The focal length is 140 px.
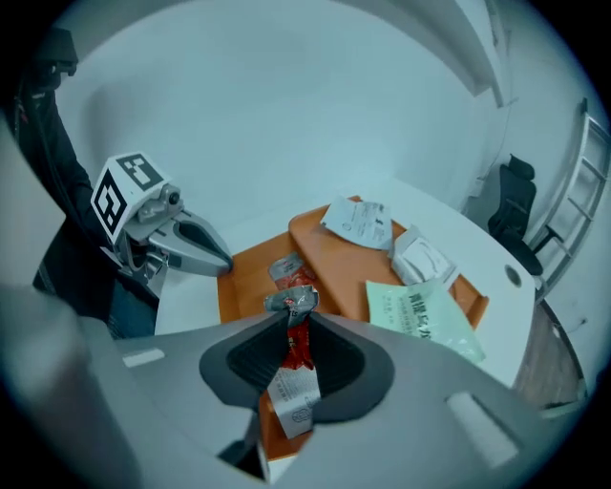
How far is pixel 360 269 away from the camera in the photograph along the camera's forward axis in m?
0.152

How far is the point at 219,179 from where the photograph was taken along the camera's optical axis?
0.973ft

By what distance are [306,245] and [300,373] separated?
0.511 ft

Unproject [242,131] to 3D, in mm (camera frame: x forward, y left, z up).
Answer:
(254, 129, 236)

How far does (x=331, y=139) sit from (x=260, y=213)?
28.4cm

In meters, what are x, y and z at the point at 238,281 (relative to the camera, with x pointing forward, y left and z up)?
(0.236, 0.112, -0.071)

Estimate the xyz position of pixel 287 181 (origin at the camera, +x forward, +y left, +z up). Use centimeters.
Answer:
(37.1, 3.8, 15.8)

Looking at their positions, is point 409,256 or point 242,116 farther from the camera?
point 242,116

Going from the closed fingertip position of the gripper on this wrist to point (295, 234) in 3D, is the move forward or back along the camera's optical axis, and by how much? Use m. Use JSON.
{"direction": "forward", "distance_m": 0.101}

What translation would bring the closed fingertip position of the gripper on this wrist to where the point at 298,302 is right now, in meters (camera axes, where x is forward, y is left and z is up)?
(0.007, -0.004, 0.002)

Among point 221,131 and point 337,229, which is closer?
point 337,229

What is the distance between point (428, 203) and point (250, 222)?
53.6 cm

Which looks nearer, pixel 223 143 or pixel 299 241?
pixel 299 241

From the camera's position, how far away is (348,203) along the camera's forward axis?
8.48 inches

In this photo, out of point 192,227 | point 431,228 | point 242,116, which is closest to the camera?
point 192,227

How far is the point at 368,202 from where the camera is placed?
20.1cm

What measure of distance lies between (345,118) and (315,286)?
1.378ft

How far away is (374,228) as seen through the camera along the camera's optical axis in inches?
7.19

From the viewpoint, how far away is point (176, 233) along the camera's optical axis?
0.468 ft

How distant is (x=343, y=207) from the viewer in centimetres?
21.3

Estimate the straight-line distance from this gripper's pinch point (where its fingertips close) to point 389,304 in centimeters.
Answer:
8.6

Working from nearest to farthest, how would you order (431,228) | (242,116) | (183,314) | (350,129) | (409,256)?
1. (409,256)
2. (183,314)
3. (242,116)
4. (431,228)
5. (350,129)

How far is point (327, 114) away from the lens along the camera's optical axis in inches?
11.45

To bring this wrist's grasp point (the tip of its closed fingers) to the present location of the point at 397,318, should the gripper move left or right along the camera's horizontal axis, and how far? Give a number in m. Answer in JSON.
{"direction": "right", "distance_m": 0.090}

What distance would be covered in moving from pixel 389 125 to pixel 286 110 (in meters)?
0.356

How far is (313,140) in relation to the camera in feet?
1.068

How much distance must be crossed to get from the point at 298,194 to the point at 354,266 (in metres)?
0.307
